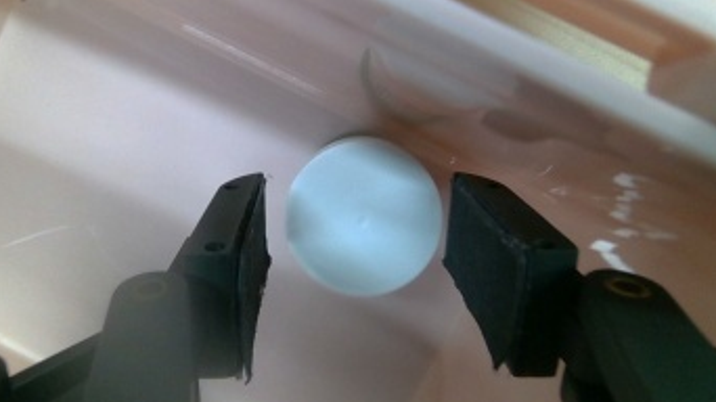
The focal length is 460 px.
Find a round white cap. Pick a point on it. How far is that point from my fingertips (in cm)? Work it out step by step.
Where the fingertips would meet: at (353, 208), depth: about 11.2 cm
Round white cap: at (363, 216), depth: about 11.3 cm
Ahead = object depth - fingertip depth = 11.3 - 11.2 = 0.1 cm
Right of the fingertips: about 0.3 cm
Down from the fingertips: about 0.2 cm
Total distance = sqrt(ahead^2 + right^2 + down^2) = sqrt(0.1^2 + 0.3^2 + 0.2^2) = 0.4 cm
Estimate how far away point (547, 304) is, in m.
0.072
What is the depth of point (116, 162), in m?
0.171
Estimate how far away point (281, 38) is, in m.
0.158
